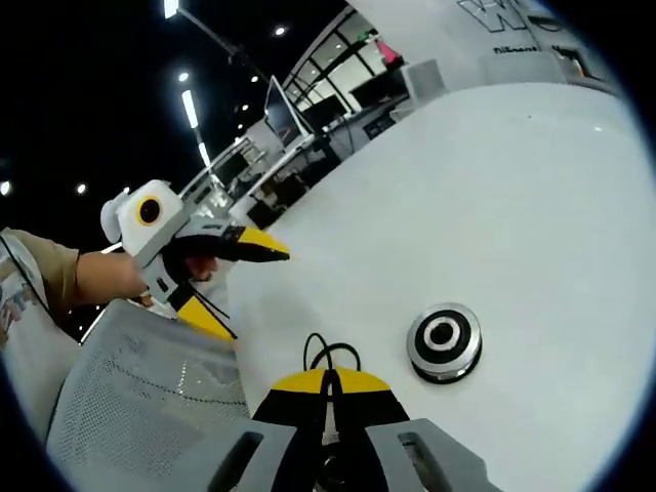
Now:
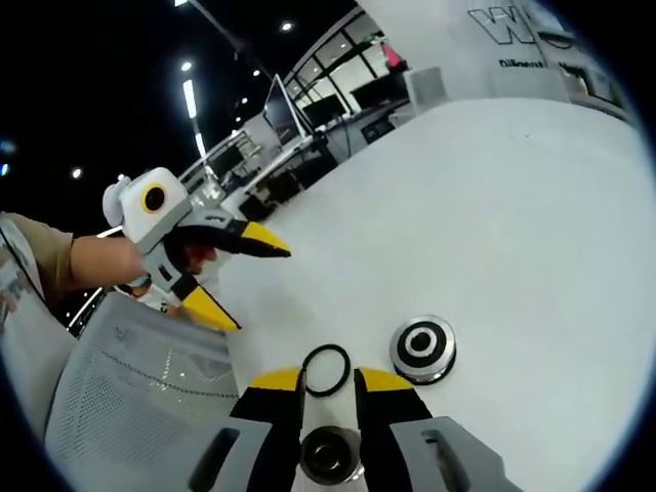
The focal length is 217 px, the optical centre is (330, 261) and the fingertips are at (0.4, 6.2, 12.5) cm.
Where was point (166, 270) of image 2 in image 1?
[164, 281]
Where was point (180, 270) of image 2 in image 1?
[177, 280]
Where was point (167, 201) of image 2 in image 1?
[163, 212]
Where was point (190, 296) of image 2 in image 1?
[184, 307]
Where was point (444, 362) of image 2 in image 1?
[469, 355]
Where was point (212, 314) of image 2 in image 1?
[207, 324]
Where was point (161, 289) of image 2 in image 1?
[158, 300]
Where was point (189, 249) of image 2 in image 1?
[189, 260]
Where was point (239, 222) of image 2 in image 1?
[236, 228]
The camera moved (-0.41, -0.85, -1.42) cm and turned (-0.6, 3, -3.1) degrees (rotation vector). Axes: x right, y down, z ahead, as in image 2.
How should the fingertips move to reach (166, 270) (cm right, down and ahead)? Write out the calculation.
In image 1: (164, 281)
Lens distortion: too large to triangulate
Depth by eye ≈ 15.3 cm
Right of the camera ≈ -14.6 cm
Down from the camera ≈ 0.8 cm
From the fingertips = (right, down, depth) - fingertips = (-14.6, 0.8, 15.3) - (0.4, 6.2, 12.5) = (-15.0, -5.4, 2.8) cm
Between the fingers? no
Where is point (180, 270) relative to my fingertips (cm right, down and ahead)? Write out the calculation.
In image 1: (177, 280)
Lens distortion: large, but it has little effect on this depth
Corrected for the turn = (177, 280) rotated by (0.6, -3, 3.1) degrees = (159, 269)
Disparity in x = 159 - 180 = -21 px
Pixels from centre = 159 - 330 = -171 px
Depth = (focal length * move right - pixels from centre * move ahead) / disparity = (217 * (-0.41) - (-171) * (-1.42)) / (-21) = (-88.97 - 242.82) / (-21) = -331.79 / (-21) = 15.8 cm
Right of the camera ≈ -13.1 cm
Down from the camera ≈ 0.7 cm
From the fingertips = (right, down, depth) - fingertips = (-13.1, 0.7, 15.8) - (0.4, 6.2, 12.5) = (-13.5, -5.5, 3.3) cm
Between the fingers? no
